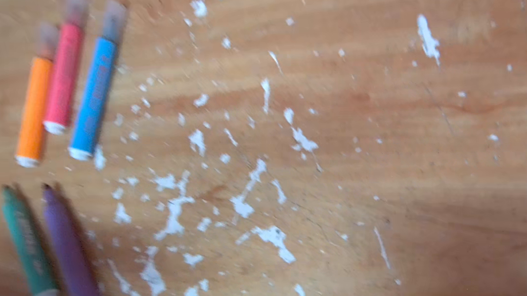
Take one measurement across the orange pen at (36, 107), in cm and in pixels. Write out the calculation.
Real size ≈ 13.9 cm
Endpoints: (26, 166), (51, 24)
Size in the image = √((51 − 26)² + (166 − 24)²) = 144 px
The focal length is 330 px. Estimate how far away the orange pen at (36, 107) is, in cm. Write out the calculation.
Depth = focal length × real size ÷ size in the image = 330 × 13.9 ÷ 144 = 31.9 cm
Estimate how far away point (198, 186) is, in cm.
22.9
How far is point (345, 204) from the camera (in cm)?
18.8
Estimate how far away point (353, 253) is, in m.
0.180
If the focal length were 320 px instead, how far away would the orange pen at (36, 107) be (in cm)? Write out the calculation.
Depth = focal length × real size ÷ size in the image = 320 × 13.9 ÷ 144 = 30.9 cm
